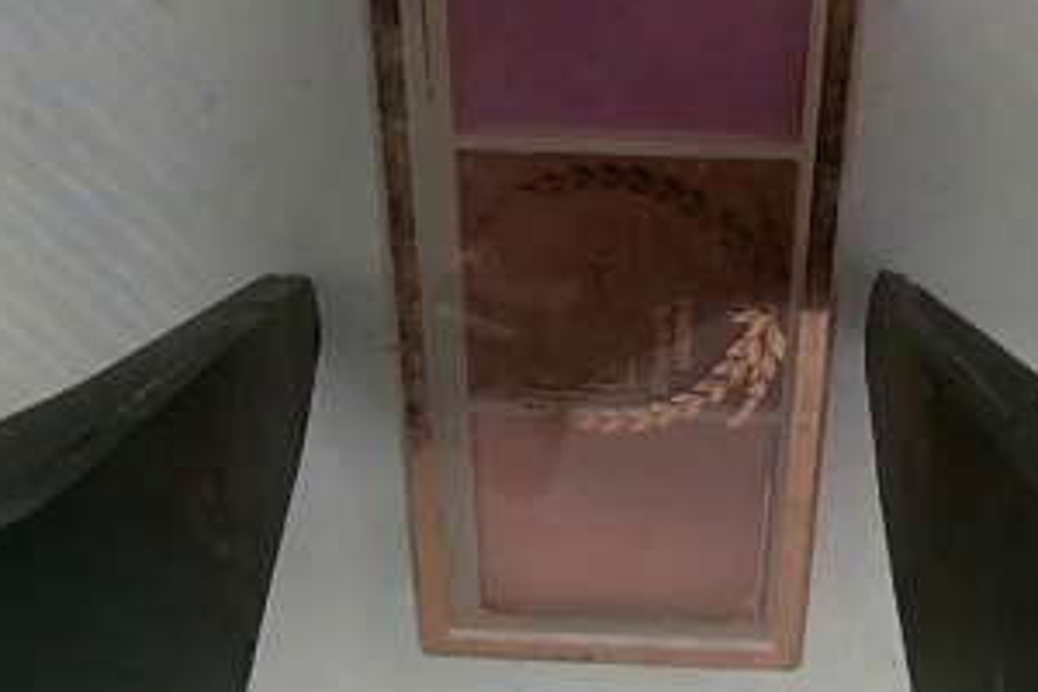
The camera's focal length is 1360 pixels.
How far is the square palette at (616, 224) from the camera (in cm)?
14.1
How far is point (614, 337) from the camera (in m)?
0.148
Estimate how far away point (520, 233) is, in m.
0.142
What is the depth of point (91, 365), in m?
0.158
